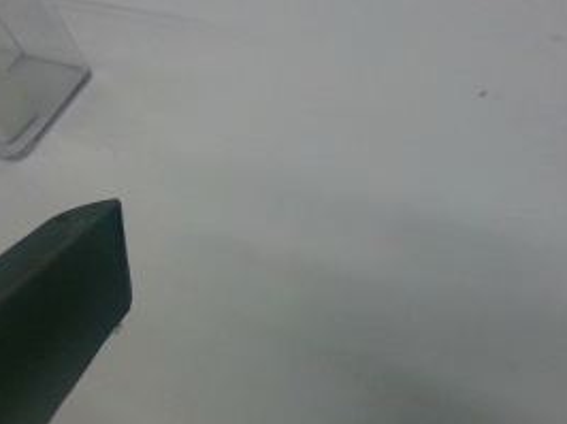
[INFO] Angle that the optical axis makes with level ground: 60 degrees
